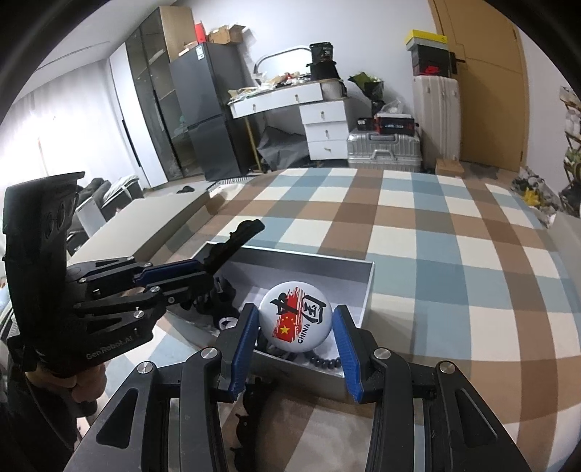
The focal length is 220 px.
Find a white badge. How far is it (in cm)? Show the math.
Location: (295, 312)
Endpoints: (295, 281), (295, 352)
Span in the image = 352 - 281 = 71 px
Physical span: about 4.1 cm
Depth = focal length * physical span / span in the image = 220 * 4.1 / 71 = 12.7 cm
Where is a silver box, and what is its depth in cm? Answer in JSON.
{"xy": [255, 269], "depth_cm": 23.9}
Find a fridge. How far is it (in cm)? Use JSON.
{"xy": [210, 69], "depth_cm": 133.6}
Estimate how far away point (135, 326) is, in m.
0.098
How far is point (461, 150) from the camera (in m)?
1.444
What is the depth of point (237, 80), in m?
1.659
